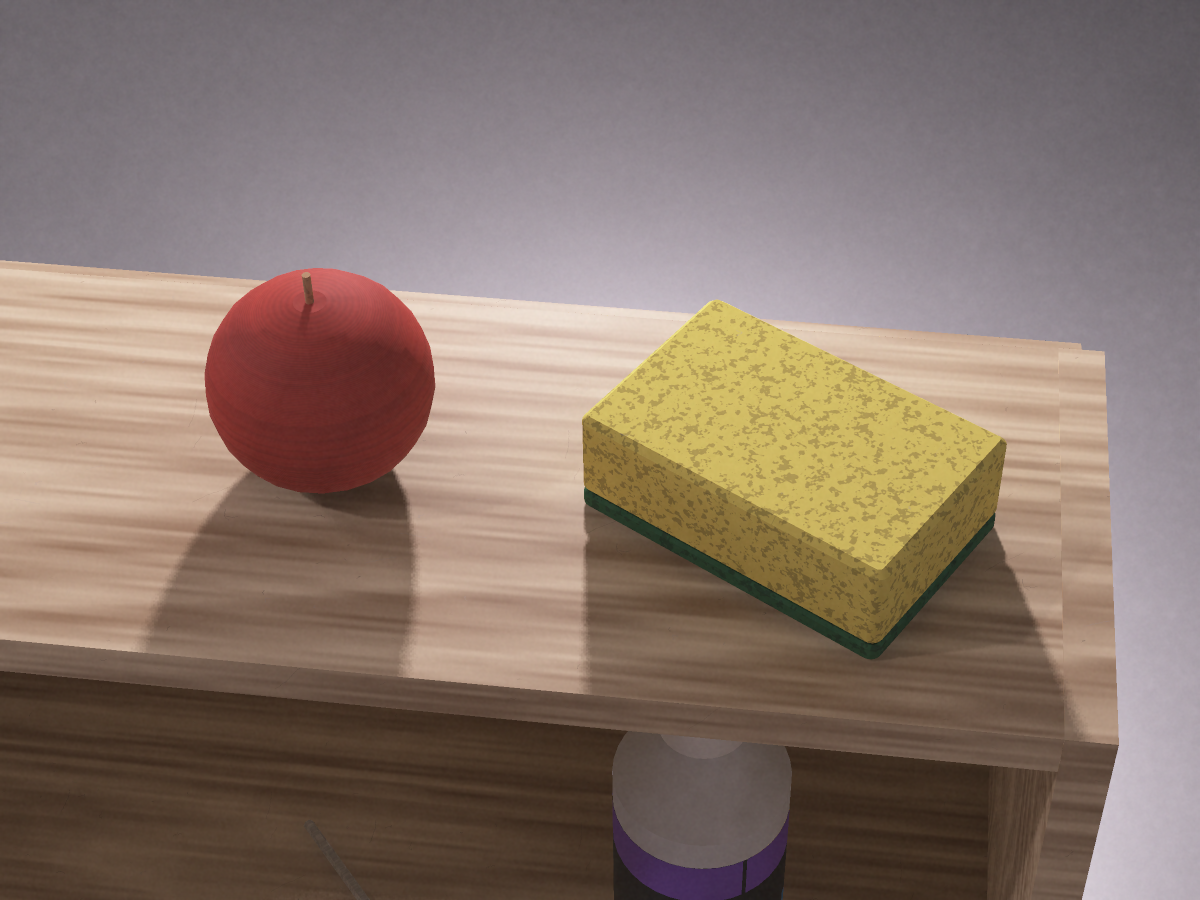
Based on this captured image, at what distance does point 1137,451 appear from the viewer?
1.303 meters

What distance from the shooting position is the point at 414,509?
2.257ft

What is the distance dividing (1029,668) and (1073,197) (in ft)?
2.864

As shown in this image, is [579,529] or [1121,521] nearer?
[579,529]

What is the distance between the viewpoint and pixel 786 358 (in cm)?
67.9

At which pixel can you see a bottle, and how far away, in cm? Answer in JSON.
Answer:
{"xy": [699, 818], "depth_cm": 73.9}

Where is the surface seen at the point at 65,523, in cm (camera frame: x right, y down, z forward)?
(-16.0, 2.2, 68.6)

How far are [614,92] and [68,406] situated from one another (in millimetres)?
879

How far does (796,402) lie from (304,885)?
29.6 cm

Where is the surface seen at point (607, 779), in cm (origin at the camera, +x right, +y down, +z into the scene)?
(0.3, 12.6, 87.1)

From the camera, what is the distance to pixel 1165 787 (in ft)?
3.730

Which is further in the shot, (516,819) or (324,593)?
(516,819)

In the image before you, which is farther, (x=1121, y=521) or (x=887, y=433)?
(x=1121, y=521)

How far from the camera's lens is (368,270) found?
1423mm

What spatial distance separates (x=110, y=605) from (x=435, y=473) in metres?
0.105

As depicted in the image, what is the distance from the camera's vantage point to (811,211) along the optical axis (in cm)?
145.9

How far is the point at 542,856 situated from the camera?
2.779 feet

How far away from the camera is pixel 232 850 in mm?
851
